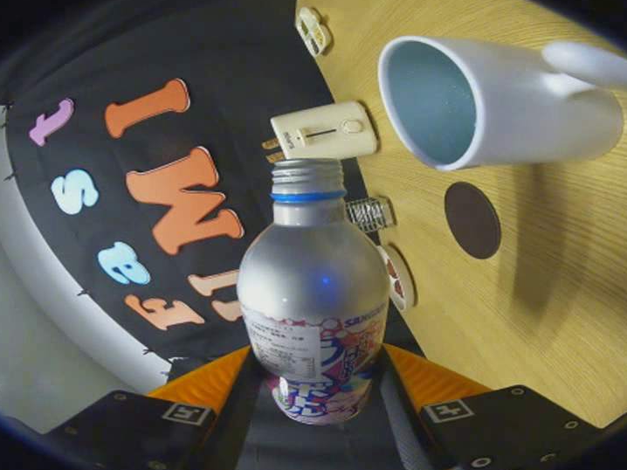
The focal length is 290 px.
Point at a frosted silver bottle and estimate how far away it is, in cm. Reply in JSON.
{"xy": [312, 280], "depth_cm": 9.6}
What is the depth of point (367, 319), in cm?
10.4
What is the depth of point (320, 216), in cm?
10.2
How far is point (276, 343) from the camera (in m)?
0.105
